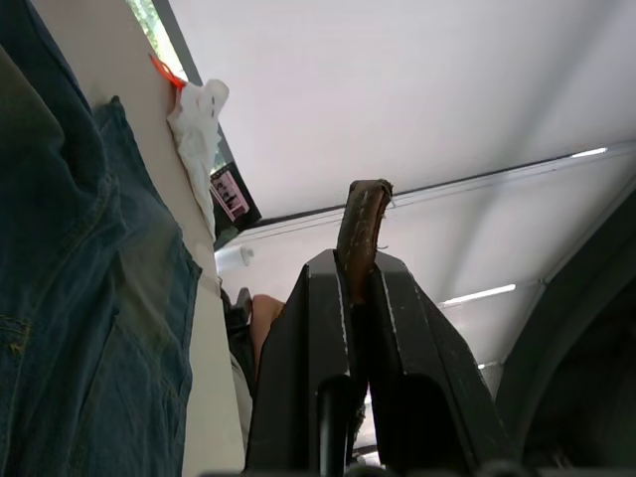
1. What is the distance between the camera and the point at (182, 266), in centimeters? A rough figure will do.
52 cm
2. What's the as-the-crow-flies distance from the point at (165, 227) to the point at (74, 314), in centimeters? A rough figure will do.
23 cm
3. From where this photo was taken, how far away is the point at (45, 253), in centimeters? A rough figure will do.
23 cm
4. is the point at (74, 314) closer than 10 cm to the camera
no
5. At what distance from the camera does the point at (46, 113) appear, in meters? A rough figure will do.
0.24 m
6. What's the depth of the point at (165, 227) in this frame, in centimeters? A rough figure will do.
47 cm
